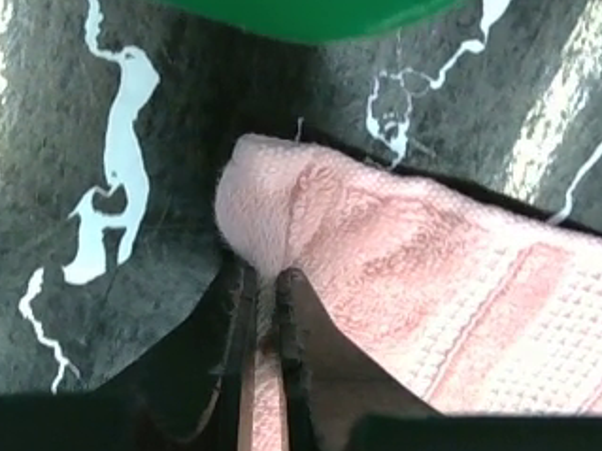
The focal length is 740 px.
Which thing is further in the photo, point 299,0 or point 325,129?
point 325,129

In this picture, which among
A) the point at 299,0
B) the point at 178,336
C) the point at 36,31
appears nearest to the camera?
the point at 299,0

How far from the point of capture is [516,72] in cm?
13.7

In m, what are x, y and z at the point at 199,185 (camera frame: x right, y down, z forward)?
(-0.020, -0.008, 0.142)

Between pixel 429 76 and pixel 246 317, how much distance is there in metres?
0.06

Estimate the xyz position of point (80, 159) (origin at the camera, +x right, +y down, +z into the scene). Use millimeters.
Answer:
(-41, -12, 136)

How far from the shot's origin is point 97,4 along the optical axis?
12.1 cm

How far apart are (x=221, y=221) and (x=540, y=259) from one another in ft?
0.22

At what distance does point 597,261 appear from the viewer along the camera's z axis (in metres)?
0.16

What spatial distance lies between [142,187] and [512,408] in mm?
103

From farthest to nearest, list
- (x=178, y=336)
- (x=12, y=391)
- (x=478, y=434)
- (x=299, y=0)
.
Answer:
(x=12, y=391), (x=178, y=336), (x=299, y=0), (x=478, y=434)

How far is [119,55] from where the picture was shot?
0.13 meters

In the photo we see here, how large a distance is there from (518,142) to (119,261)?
83mm

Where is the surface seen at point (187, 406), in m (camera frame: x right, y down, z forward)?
(-0.012, 0.019, 0.079)

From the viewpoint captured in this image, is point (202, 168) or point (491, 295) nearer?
point (202, 168)

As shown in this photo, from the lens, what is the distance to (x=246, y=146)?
13.7 centimetres

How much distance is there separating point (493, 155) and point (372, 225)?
0.090ft

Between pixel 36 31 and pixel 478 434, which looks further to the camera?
pixel 36 31

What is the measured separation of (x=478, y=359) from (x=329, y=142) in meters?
0.07

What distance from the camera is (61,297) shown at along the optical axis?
0.15 metres

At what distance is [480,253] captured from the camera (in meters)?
0.15

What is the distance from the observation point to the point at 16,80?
126 mm

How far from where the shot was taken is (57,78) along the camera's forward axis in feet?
0.42
